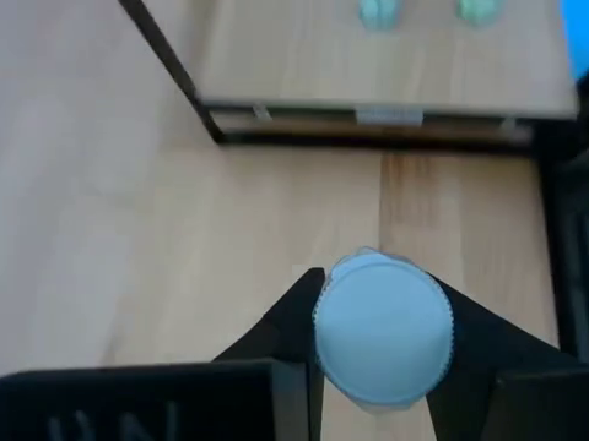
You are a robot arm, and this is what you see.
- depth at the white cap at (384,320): 0.069 m.
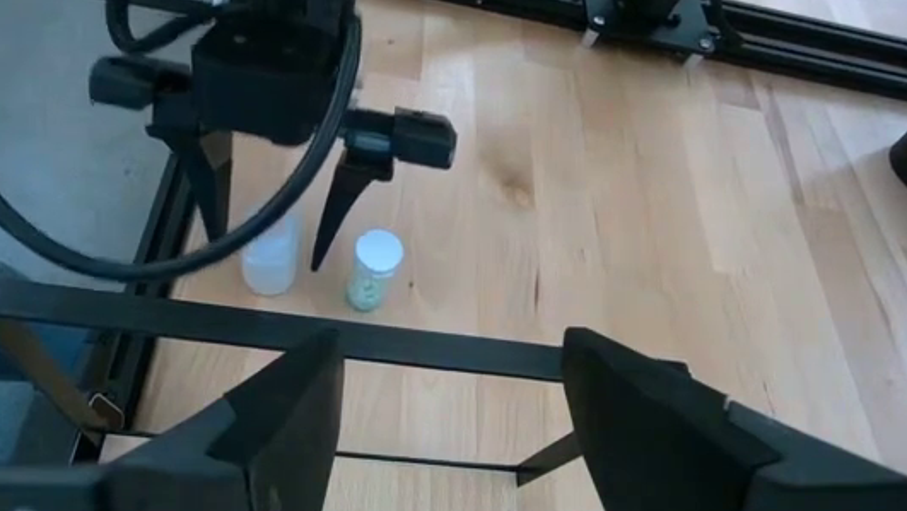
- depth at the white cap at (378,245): 0.306 m.
